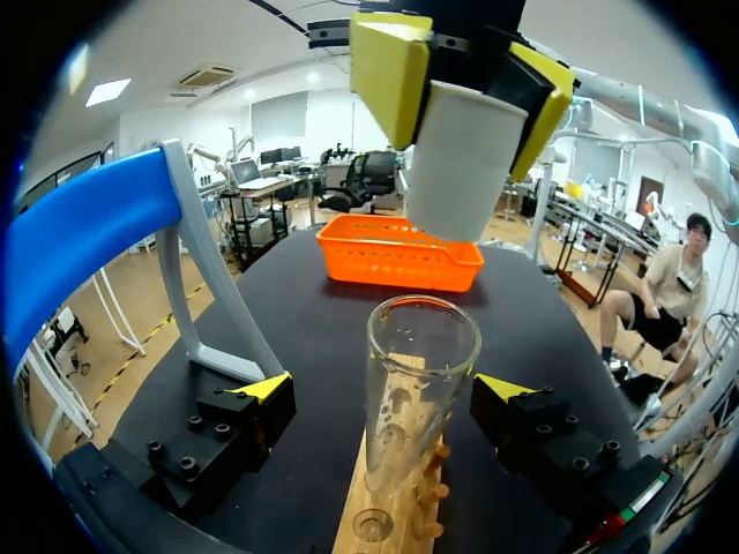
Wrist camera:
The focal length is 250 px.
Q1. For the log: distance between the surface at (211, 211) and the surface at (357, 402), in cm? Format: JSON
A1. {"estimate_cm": 512.4}

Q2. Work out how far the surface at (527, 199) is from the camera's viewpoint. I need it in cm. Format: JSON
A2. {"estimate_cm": 404.0}

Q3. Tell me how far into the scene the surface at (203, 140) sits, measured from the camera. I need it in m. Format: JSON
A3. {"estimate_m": 3.330}

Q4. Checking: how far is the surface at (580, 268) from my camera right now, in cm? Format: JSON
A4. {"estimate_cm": 242.3}

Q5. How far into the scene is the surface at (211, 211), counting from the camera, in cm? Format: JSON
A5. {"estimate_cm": 380.6}

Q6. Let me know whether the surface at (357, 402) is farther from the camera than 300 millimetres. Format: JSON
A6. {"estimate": false}

